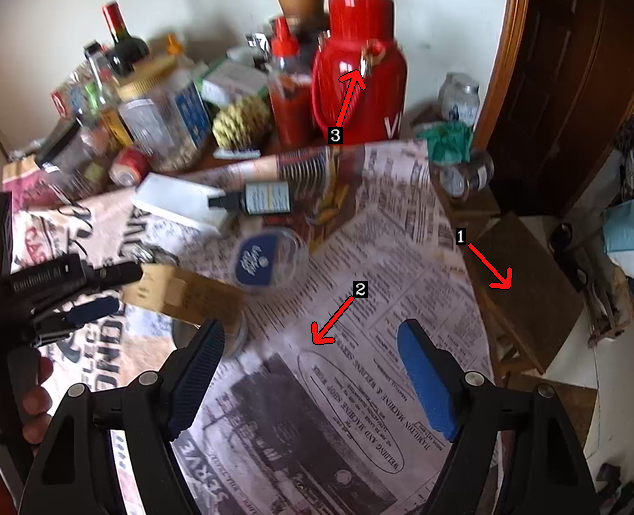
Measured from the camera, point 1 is 0.498 meters away.
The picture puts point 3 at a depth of 0.214 meters.
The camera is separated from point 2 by 0.220 meters.
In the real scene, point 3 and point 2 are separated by 0.249 meters, point to point.
